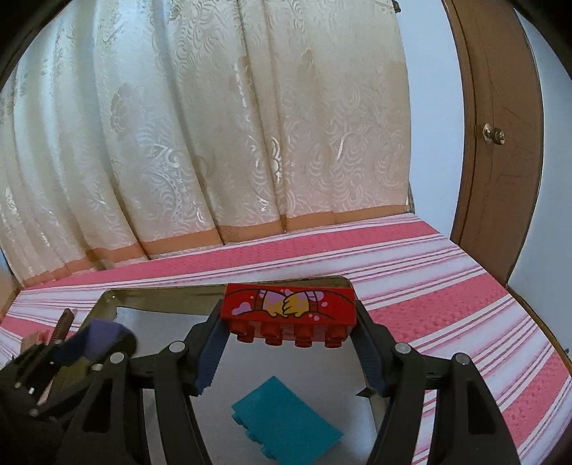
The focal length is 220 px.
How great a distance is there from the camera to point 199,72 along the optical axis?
0.723ft

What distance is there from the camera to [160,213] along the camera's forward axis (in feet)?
1.036

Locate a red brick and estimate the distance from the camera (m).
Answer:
(289, 304), 0.098 m

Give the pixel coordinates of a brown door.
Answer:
[501, 142]

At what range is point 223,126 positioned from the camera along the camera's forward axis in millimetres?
269

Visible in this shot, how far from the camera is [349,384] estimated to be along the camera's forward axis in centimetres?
14.4

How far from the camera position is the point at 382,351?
7.0 centimetres

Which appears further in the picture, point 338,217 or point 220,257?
point 338,217

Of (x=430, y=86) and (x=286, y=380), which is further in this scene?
(x=430, y=86)

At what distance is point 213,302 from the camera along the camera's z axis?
21.6 centimetres

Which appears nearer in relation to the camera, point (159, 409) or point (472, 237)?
point (159, 409)

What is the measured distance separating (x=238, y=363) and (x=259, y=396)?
0.062 meters

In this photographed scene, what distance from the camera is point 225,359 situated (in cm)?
17.8

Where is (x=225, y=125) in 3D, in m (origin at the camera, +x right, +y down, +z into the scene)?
(-0.088, -0.170, 0.267)

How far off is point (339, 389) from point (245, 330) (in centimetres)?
10.6

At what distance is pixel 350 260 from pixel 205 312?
20.1 cm

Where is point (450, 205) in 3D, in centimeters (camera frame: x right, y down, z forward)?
(45.5, -11.3, 48.7)

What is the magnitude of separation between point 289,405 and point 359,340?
0.069 metres

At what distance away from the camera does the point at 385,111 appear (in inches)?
10.73
